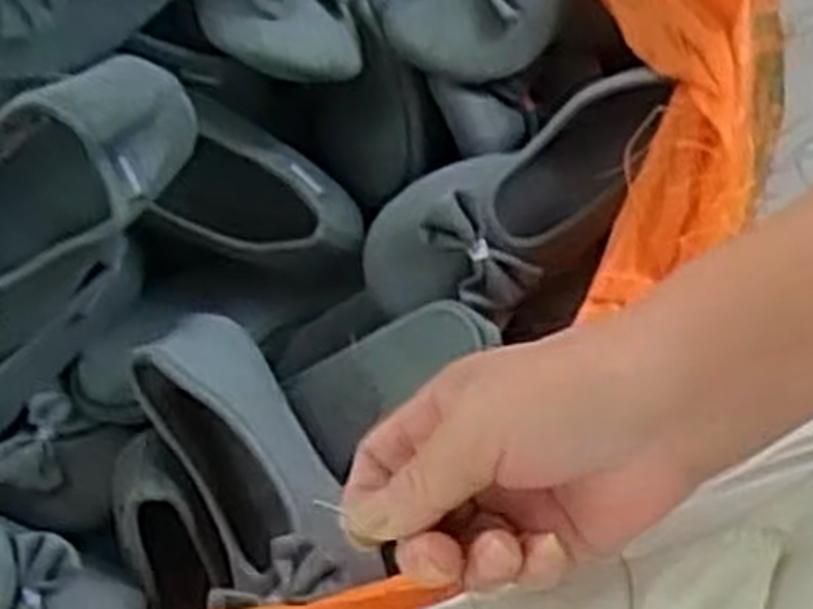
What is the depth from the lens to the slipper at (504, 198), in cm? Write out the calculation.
Edges: (362, 266), (668, 93)
Real size across the view ≈ 21.2 cm
Size in pixels = √((668 - 362)² + (266 - 93)²) = 352 px
Focal length ≈ 1190 px
Depth = focal length · real size / size in pixels = 1190 · 21.2 / 352 = 71.7 cm
